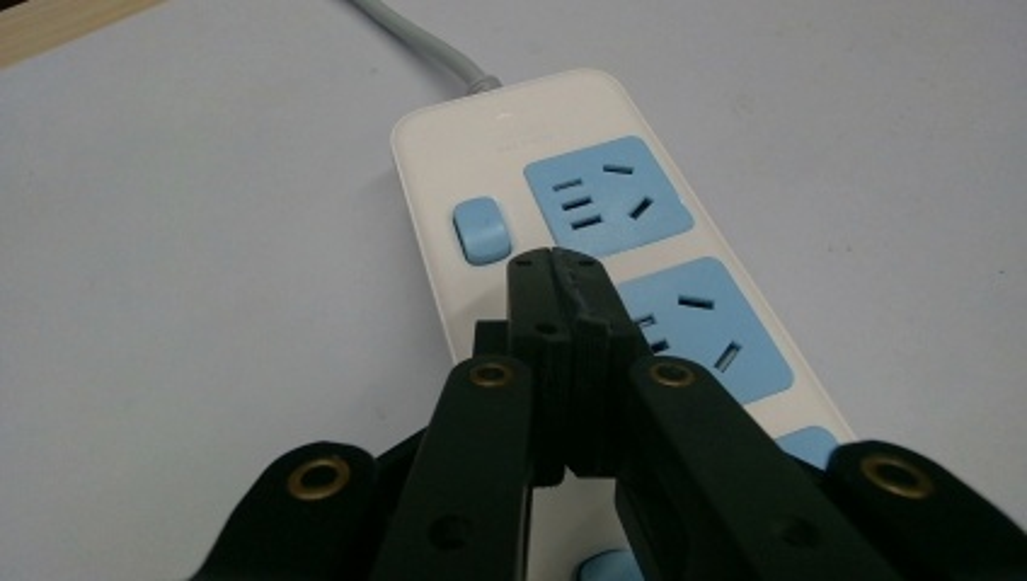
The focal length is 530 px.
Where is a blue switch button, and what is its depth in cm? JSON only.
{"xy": [483, 233], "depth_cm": 12.8}
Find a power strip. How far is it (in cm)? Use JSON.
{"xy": [536, 165], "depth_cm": 14.0}
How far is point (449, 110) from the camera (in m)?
0.153
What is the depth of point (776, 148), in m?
0.179
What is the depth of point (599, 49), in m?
0.209
